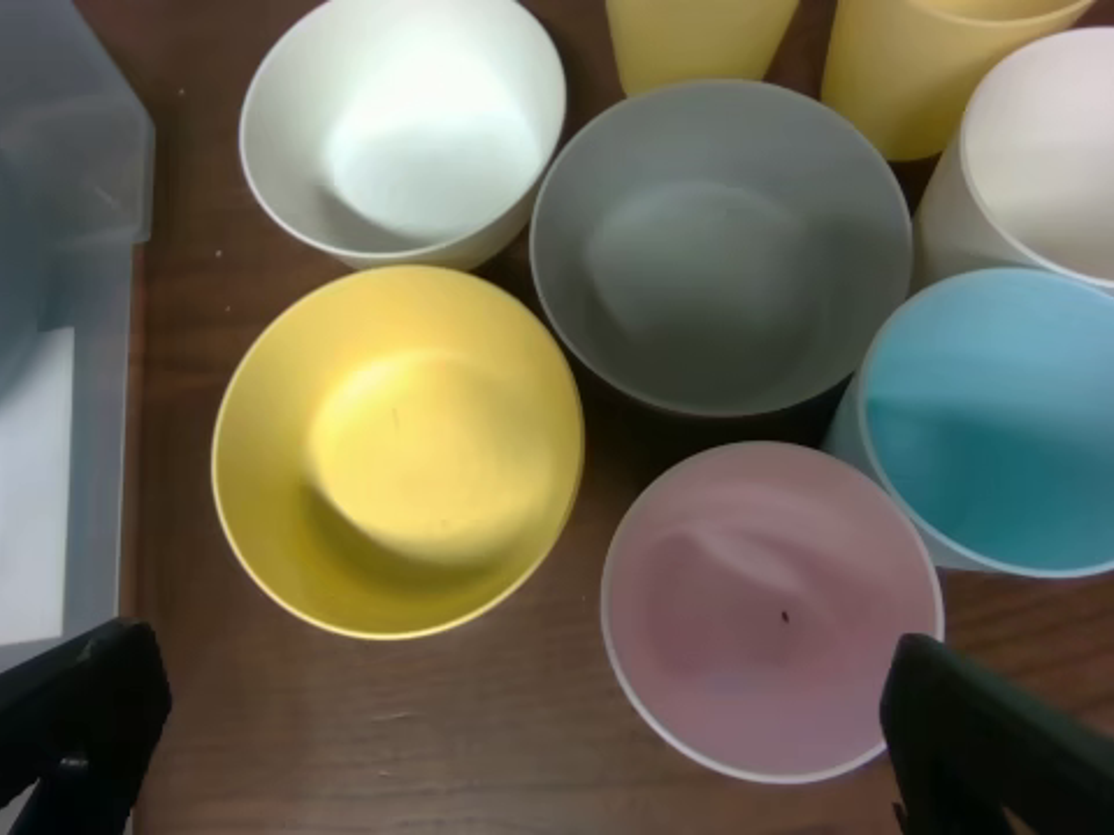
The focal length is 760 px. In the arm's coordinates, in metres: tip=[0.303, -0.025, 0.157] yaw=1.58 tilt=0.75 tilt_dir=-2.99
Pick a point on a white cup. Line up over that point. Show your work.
White cup: at (1094, 186)
Going straight down, the gripper lands at: (580, 667)
Offset right in the image ≈ 0.168 m
Offset up in the image ≈ 0.146 m
Image right, in the arm's axes = (cos(yaw), sin(yaw)) = (cos(1.58), sin(1.58)) = (-0.009, 1.000)
Image up, in the arm's axes = (-sin(yaw), cos(yaw)) = (-1.000, -0.009)
Move = offset right · image right + offset up · image up = 0.168 · (-0.009, 1.000) + 0.146 · (-1.000, -0.009) = (-0.148, 0.167) m
Target = tip + move = (0.303, -0.025) + (-0.148, 0.167) = (0.155, 0.142) m
Distance to move = √((-0.148)² + 0.167²) = 0.223 m
Lined up to begin with (within 0.02 m)? 0.223 ≥ 0.02, so no
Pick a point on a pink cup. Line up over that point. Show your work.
Pink cup: at (769, 581)
Going straight down, the gripper lands at: (580, 667)
Offset right in the image ≈ 0.063 m
Offset up in the image ≈ 0.028 m
Image right, in the arm's axes = (cos(yaw), sin(yaw)) = (cos(1.58), sin(1.58)) = (-0.009, 1.000)
Image up, in the arm's axes = (-sin(yaw), cos(yaw)) = (-1.000, -0.009)
Move = offset right · image right + offset up · image up = 0.063 · (-0.009, 1.000) + 0.028 · (-1.000, -0.009) = (-0.029, 0.063) m
Target = tip + move = (0.303, -0.025) + (-0.029, 0.063) = (0.274, 0.038) m
Distance to move = √((-0.029)² + 0.063²) = 0.069 m
Lined up to begin with (within 0.02 m)? 0.069 ≥ 0.02, so no
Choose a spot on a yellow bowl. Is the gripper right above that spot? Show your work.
Yellow bowl: at (398, 444)
Going straight down, the gripper lands at: (580, 667)
Offset right in the image ≈ -0.065 m
Offset up in the image ≈ 0.079 m
Image right, in the arm's axes = (cos(yaw), sin(yaw)) = (cos(1.58), sin(1.58)) = (-0.009, 1.000)
Image up, in the arm's axes = (-sin(yaw), cos(yaw)) = (-1.000, -0.009)
Move = offset right · image right + offset up · image up = -0.065 · (-0.009, 1.000) + 0.079 · (-1.000, -0.009) = (-0.078, -0.066) m
Target = tip + move = (0.303, -0.025) + (-0.078, -0.066) = (0.225, -0.091) m
Distance to move = √((-0.078)² + (-0.066)²) = 0.102 m
Lined up (within 0.02 m)? 0.102 ≥ 0.02, so no
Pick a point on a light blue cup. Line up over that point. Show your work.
Light blue cup: at (1022, 420)
Going straight down, the gripper lands at: (580, 667)
Offset right in the image ≈ 0.139 m
Offset up in the image ≈ 0.074 m
Image right, in the arm's axes = (cos(yaw), sin(yaw)) = (cos(1.58), sin(1.58)) = (-0.009, 1.000)
Image up, in the arm's axes = (-sin(yaw), cos(yaw)) = (-1.000, -0.009)
Move = offset right · image right + offset up · image up = 0.139 · (-0.009, 1.000) + 0.074 · (-1.000, -0.009) = (-0.075, 0.138) m
Target = tip + move = (0.303, -0.025) + (-0.075, 0.138) = (0.228, 0.113) m
Distance to move = √((-0.075)² + 0.138²) = 0.157 m
Lined up to begin with (within 0.02 m)? 0.157 ≥ 0.02, so no
